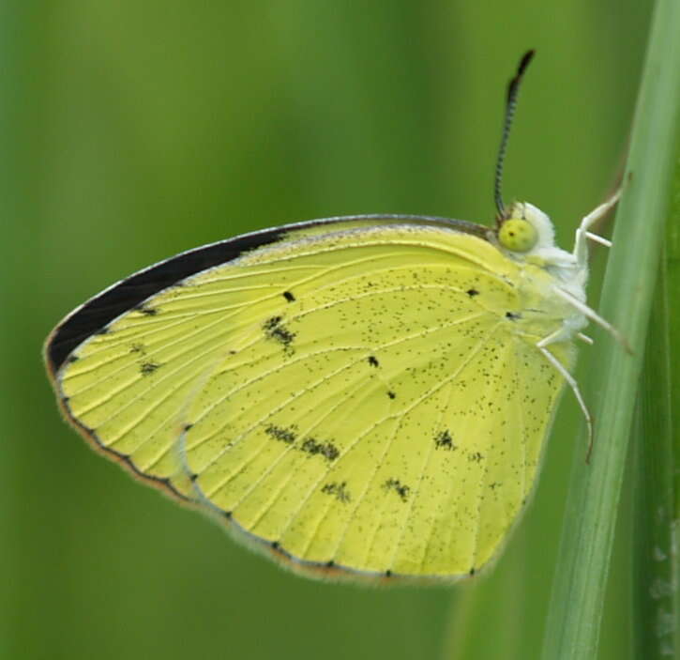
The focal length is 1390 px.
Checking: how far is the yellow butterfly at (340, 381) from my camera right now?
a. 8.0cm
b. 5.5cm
b
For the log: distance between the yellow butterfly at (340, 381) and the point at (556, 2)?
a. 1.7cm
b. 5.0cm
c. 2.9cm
a
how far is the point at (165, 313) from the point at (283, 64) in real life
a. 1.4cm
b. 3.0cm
a
